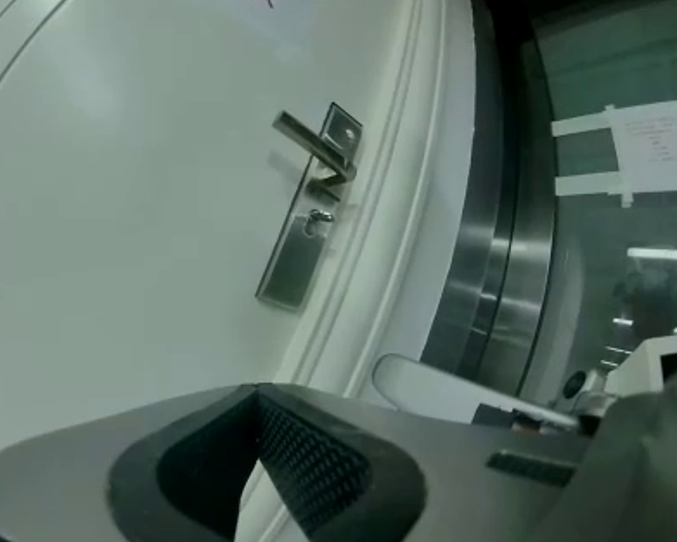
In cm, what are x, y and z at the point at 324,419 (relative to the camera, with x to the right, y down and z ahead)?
(-0.2, 5.0, 8.3)

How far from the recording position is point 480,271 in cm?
54.7

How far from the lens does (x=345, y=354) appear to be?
15.73 inches

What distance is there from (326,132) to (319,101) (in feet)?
0.18

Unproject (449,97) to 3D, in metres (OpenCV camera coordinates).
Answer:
(0.287, -0.401, 0.566)

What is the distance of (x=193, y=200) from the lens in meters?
0.28

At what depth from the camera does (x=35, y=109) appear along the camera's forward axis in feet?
0.45

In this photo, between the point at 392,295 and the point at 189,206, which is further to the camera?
the point at 392,295

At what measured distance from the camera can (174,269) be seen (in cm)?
27.2

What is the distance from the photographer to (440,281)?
569 millimetres

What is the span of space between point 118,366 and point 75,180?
23.6cm

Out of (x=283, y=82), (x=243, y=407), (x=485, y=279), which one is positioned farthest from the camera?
(x=485, y=279)

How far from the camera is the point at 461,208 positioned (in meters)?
0.61

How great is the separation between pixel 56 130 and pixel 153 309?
0.834 feet

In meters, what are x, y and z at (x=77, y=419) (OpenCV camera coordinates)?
(-0.316, 0.206, 0.200)

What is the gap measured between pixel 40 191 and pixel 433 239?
63.6 cm

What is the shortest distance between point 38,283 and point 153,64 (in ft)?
1.03

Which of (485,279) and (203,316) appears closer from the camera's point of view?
(203,316)

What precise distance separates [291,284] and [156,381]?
0.23 m

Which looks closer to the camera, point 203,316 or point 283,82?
point 203,316

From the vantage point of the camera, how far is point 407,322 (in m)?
0.51

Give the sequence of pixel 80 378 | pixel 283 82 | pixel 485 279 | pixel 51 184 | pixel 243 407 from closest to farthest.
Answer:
pixel 243 407
pixel 51 184
pixel 80 378
pixel 283 82
pixel 485 279

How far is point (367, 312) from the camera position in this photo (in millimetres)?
414
